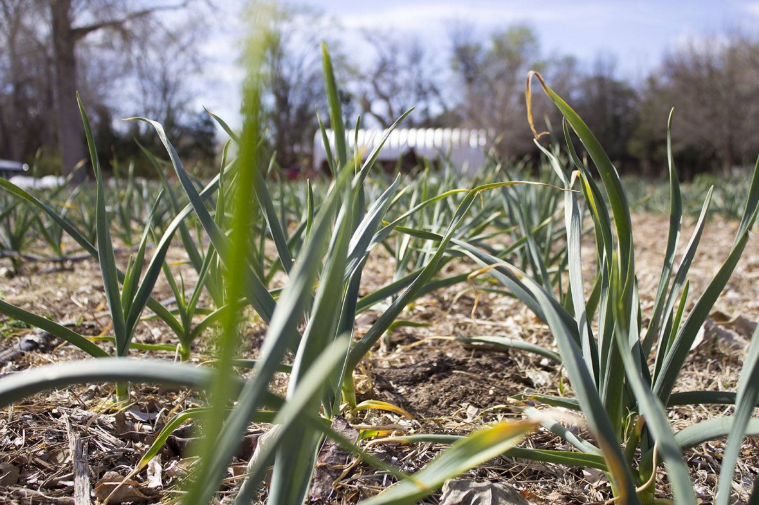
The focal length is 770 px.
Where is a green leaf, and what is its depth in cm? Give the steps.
Position in the image: (106, 248)
Edges: (76, 96), (122, 354)
Apparent span = √((122 - 76)² + (354 - 96)²) = 262 px
Physical span ≈ 25.0 cm
Depth = focal length × physical span / apparent span = 770 × 25.0 / 262 = 73.5 cm
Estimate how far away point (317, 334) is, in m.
0.521
